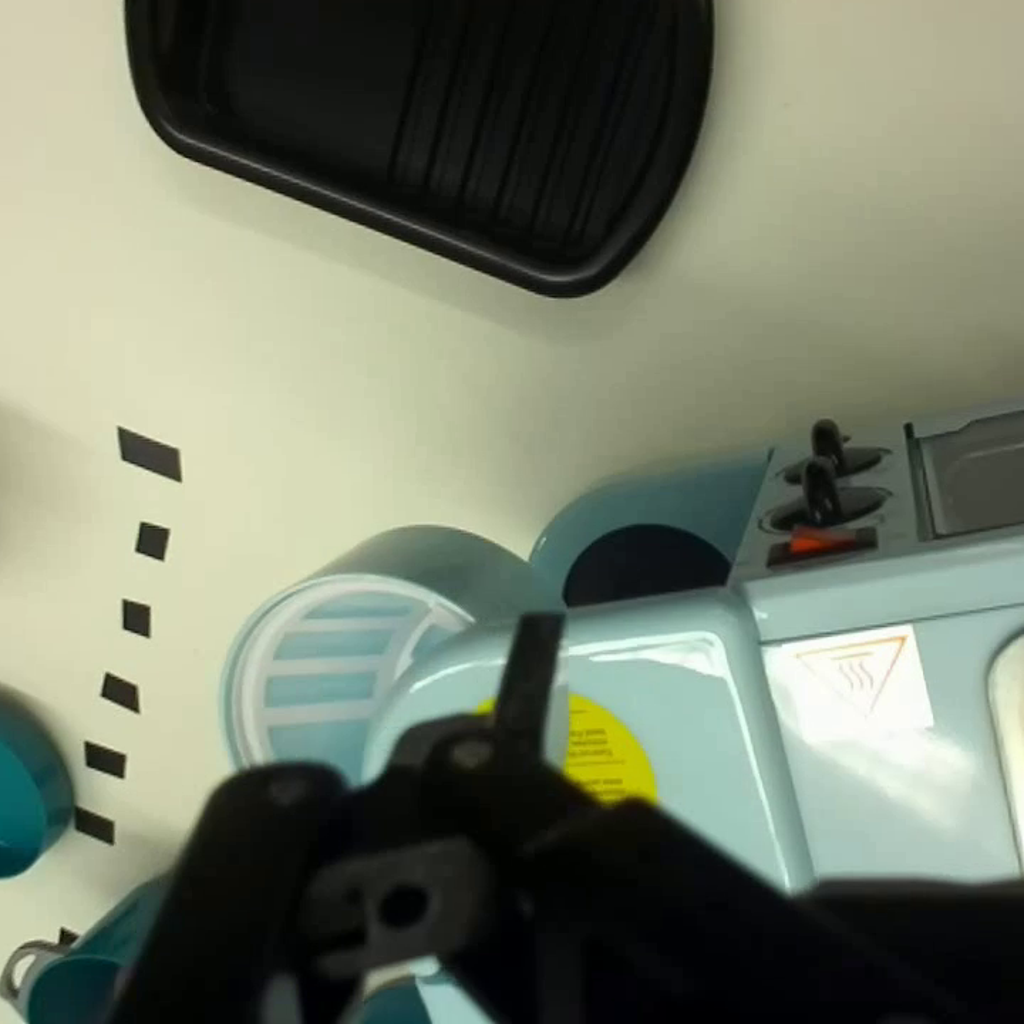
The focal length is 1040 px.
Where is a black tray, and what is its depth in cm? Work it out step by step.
Pixel: (475, 123)
Edge pixels: (174, 147), (691, 147)
Span in pixels = 691 - 174 = 517 px
Physical span ~ 23.4 cm
Depth = focal length * physical span / span in pixels = 1040 * 23.4 / 517 = 47.1 cm
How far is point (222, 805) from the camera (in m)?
0.106
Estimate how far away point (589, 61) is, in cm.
44.2
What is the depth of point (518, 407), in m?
0.497
